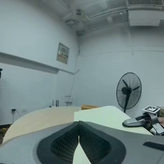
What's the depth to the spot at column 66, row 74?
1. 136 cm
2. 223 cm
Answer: 2.
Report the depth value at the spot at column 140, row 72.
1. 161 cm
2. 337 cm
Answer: 1.
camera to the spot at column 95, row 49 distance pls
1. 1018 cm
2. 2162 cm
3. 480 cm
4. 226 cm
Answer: 4.
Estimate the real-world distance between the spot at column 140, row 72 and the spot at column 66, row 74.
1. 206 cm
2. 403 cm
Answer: 1.
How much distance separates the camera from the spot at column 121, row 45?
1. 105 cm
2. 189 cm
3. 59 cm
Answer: 2.
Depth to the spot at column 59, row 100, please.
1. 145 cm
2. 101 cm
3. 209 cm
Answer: 3.
